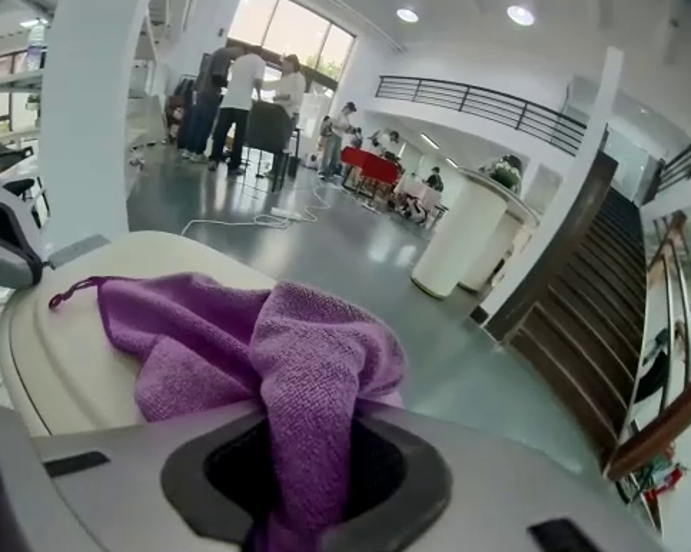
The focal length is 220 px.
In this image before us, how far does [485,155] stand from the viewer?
492.3 cm

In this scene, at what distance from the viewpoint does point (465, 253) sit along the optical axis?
1.21 meters

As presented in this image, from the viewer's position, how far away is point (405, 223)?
3.29 metres

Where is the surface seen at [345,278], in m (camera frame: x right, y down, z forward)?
(0.001, 0.011, 1.128)

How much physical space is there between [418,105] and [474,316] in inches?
251.70

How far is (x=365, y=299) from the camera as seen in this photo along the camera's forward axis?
1036 mm

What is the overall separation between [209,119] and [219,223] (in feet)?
6.89

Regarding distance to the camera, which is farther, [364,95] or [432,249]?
[364,95]

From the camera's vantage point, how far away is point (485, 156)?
500.0 centimetres

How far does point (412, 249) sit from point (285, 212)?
50.35 inches

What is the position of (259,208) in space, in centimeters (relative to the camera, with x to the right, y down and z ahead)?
(-65.0, -53.4, 155.1)

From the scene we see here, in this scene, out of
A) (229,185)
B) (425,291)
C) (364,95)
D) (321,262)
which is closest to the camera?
(321,262)

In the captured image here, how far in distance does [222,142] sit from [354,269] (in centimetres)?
226.4

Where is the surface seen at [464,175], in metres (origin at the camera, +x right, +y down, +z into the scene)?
(0.697, -0.587, 1.150)

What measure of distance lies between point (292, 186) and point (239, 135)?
87.4 cm

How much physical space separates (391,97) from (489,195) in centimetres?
674.0

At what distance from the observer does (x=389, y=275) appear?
139.2 centimetres

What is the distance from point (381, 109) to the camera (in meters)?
5.89

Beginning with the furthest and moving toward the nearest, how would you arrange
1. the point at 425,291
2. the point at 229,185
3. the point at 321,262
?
1. the point at 229,185
2. the point at 425,291
3. the point at 321,262

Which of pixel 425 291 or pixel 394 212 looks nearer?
pixel 425 291

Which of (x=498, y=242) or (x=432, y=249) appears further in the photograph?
(x=498, y=242)

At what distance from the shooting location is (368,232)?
6.738 ft

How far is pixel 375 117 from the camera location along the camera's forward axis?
602.6 cm
